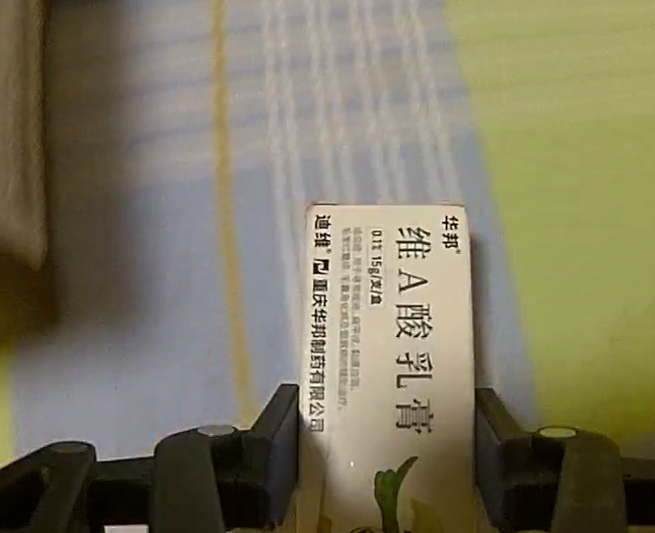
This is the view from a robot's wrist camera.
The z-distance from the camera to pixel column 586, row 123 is 19.2 cm.
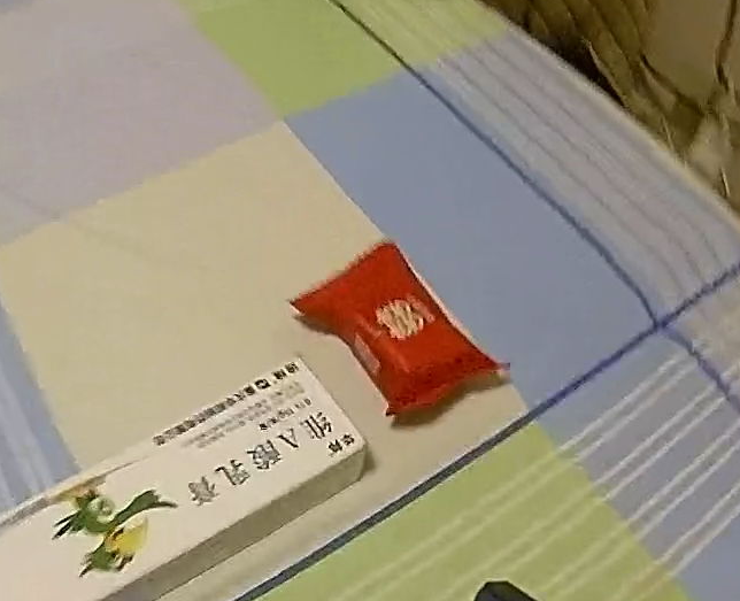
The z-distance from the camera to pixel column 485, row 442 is 29.1 cm.
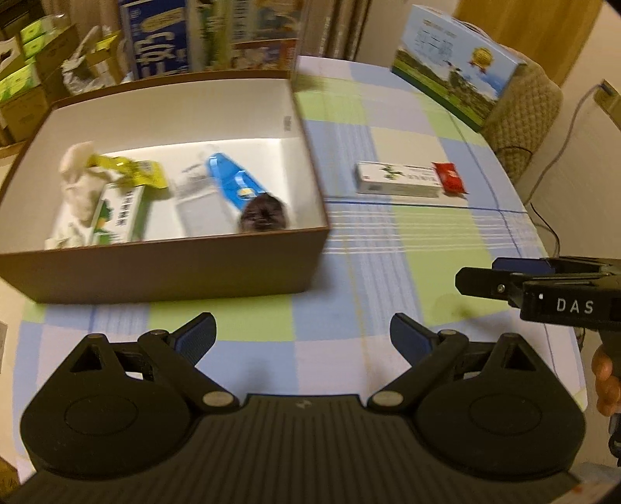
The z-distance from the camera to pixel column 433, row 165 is 42.1 cm.
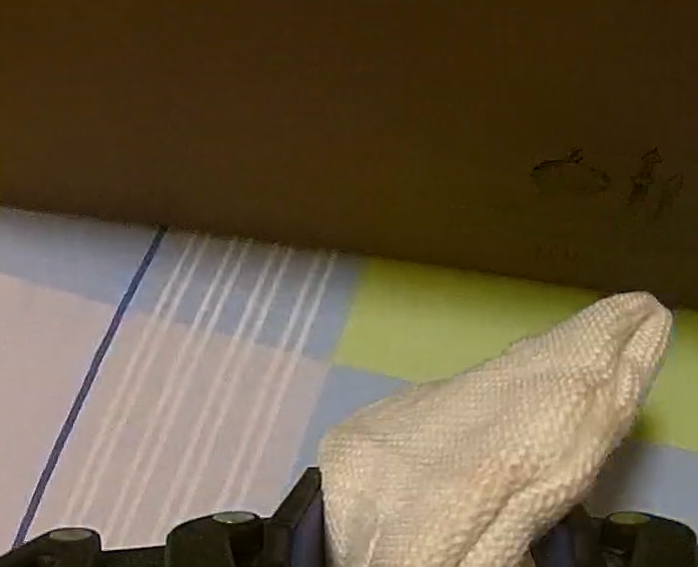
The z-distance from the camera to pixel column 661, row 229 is 18.4 cm.
